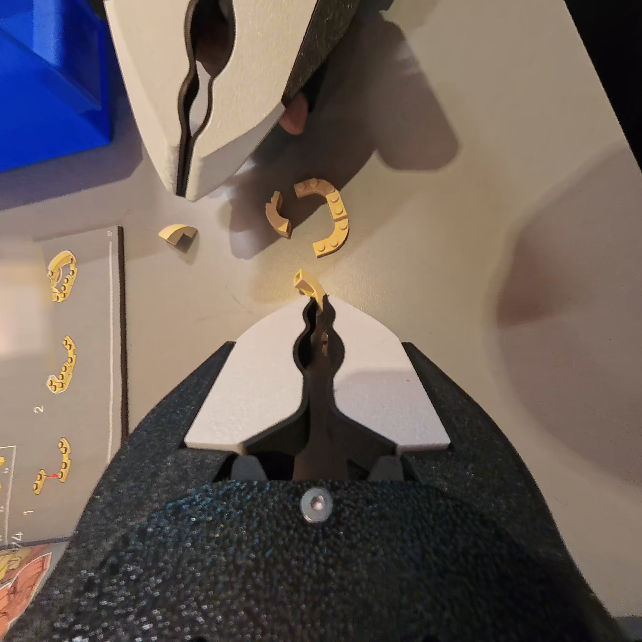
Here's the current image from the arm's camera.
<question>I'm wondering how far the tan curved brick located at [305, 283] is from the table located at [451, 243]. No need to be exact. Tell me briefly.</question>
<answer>The distance is about 85 mm.</answer>
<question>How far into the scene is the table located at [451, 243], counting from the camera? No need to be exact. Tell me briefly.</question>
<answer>150 mm from the camera.</answer>
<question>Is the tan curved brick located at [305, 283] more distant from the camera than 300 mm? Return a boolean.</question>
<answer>False</answer>
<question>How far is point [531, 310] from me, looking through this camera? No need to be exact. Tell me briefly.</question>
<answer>Close to 140 mm.</answer>
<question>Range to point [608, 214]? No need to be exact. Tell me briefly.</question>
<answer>It's about 142 mm away.</answer>
